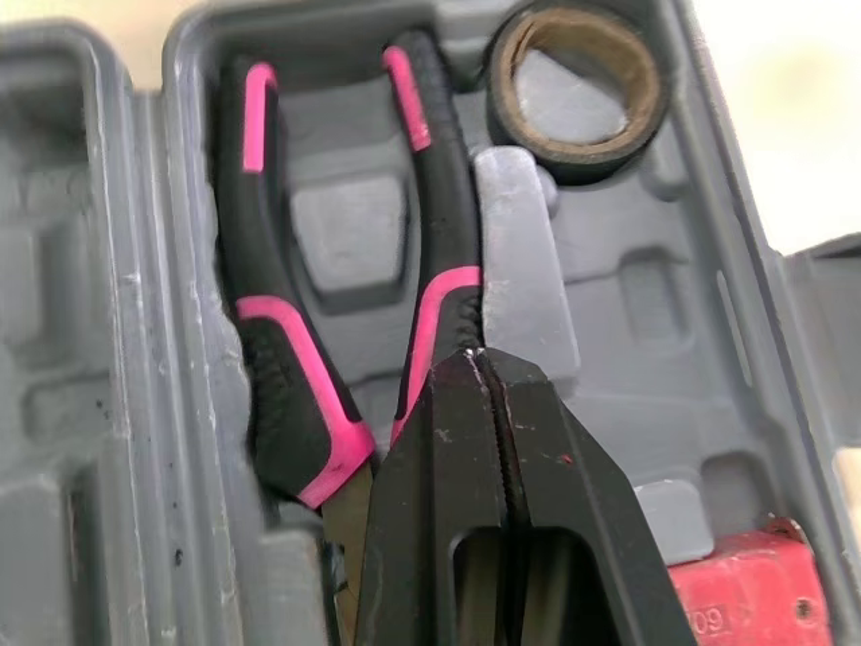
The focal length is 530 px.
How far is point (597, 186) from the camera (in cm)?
12.0
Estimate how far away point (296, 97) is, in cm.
12.5
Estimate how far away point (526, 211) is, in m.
0.11
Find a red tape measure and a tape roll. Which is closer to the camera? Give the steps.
Red tape measure: at (754, 600), depth ≈ 9.8 cm
Tape roll: at (580, 86), depth ≈ 12.2 cm
Depths: 9.8 < 12.2
Answer: red tape measure
